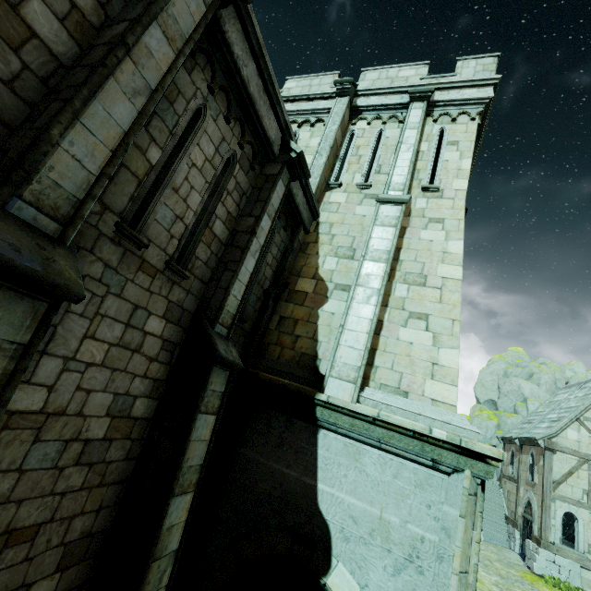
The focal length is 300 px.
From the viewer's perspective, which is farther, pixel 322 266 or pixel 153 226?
pixel 322 266

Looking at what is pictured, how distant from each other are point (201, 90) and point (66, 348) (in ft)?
13.6

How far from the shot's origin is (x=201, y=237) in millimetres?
5160

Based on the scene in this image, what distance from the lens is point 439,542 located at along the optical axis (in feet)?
16.3

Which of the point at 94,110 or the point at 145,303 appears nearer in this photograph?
the point at 94,110

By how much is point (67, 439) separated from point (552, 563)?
25.9 meters

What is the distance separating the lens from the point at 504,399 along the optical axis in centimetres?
3500

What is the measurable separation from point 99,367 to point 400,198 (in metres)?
7.61

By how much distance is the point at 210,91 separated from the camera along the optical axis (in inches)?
186

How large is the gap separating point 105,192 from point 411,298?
6.38 metres

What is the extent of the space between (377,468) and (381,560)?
1369mm

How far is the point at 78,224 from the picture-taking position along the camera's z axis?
2.88 m

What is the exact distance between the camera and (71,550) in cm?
370

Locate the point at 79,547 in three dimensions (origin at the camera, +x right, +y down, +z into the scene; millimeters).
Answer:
(-2772, 3235, 3799)

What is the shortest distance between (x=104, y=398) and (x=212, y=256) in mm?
2824

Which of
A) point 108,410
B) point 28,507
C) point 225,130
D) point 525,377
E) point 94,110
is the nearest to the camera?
point 94,110

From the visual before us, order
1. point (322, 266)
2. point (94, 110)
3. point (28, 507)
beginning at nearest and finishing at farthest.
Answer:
point (94, 110), point (28, 507), point (322, 266)

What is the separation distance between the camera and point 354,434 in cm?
592

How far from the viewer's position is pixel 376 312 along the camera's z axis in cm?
668

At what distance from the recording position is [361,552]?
5207mm

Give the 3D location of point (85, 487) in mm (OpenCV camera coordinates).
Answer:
(-2684, 2448, 3775)

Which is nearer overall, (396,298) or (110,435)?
(110,435)

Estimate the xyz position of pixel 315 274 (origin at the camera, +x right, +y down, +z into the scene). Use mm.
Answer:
(553, -579, 8234)
